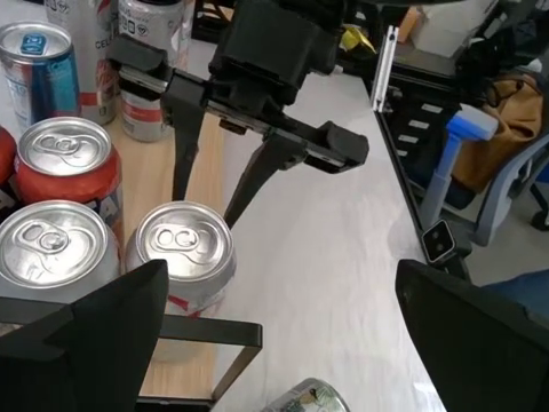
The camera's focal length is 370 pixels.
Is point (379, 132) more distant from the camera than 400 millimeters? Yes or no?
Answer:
Yes
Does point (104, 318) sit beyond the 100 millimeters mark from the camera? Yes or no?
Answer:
No
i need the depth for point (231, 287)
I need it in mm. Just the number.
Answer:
378
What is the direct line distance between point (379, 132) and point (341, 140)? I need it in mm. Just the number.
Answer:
436
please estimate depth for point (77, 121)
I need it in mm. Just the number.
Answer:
233
